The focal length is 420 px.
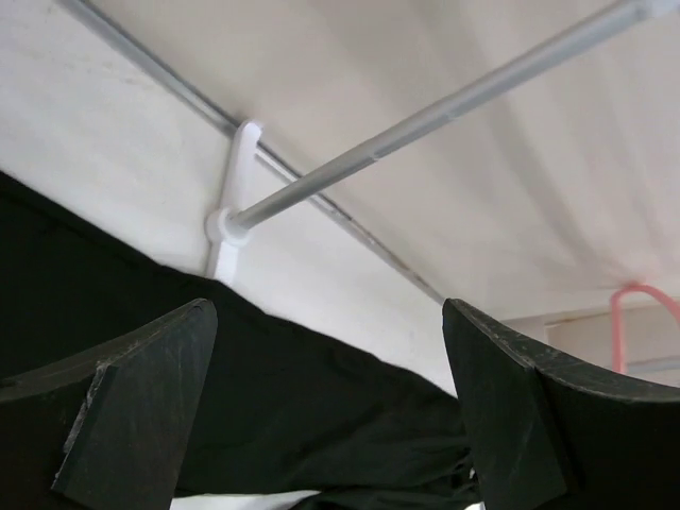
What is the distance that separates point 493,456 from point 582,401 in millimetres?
45

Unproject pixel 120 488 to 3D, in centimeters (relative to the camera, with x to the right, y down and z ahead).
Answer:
(-4.7, 4.8, 8.7)

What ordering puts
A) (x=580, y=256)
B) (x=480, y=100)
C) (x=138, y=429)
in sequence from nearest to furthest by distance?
1. (x=138, y=429)
2. (x=480, y=100)
3. (x=580, y=256)

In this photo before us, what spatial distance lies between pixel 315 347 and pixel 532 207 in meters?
0.416

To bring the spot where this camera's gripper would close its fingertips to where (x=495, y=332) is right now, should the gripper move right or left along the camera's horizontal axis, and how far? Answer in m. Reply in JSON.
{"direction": "right", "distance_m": 0.045}

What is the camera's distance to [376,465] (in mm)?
622

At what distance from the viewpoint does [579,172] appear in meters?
0.590

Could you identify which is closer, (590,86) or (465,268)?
(590,86)

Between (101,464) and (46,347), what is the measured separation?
36.8 centimetres

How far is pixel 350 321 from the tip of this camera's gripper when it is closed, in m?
0.561

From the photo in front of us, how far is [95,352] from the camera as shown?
0.094 m

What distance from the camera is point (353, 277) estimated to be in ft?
2.448

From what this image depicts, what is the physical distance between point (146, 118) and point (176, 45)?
0.106 m

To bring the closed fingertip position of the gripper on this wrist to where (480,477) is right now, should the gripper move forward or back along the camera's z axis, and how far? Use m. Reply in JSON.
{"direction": "back", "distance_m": 0.040}

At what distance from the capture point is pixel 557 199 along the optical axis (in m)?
0.646

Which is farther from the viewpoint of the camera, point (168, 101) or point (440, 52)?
point (168, 101)

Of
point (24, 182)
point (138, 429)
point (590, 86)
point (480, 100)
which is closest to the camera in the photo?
point (138, 429)

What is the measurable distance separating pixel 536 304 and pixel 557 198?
393 mm

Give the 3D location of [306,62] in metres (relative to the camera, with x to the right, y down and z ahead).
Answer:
(-0.046, -0.252, 0.524)

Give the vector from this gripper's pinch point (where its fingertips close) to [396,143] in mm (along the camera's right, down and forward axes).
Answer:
(56, -126, 241)

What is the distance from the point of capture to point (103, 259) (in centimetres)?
42.9

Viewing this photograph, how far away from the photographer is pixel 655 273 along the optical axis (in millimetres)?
765

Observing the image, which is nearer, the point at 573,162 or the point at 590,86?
the point at 590,86

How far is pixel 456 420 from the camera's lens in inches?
32.24

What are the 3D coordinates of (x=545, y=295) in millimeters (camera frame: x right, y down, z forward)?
(450, 77, 918)

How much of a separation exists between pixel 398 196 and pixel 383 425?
0.380 m

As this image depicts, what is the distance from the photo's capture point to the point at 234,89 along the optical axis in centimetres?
58.7
